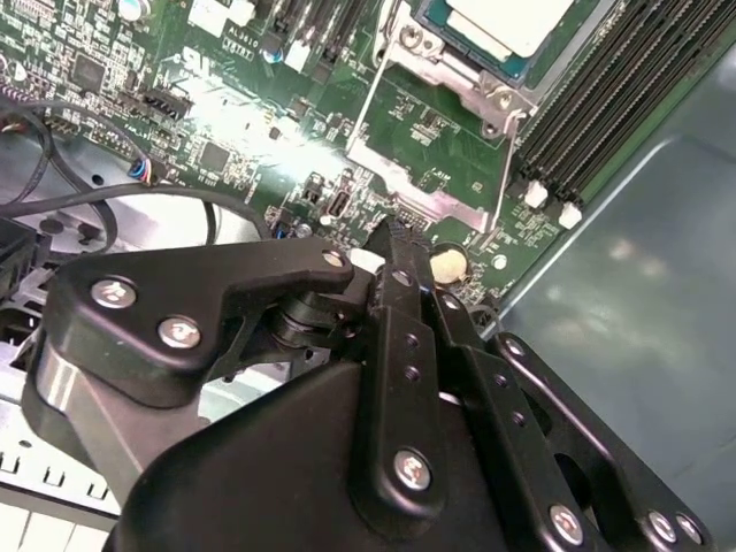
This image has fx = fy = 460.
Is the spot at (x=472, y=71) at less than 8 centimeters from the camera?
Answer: No
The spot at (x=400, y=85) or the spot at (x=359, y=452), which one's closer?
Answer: spot at (x=359, y=452)
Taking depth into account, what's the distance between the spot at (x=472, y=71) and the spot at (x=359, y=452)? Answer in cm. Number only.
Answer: 16.4
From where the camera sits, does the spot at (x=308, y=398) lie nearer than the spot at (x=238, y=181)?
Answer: Yes
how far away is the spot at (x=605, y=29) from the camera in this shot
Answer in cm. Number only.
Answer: 17.7
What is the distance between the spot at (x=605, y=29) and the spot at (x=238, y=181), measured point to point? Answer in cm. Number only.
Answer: 16.6
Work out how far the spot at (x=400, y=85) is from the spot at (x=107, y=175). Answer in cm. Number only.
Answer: 14.9
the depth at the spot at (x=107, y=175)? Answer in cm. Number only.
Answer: 22.3
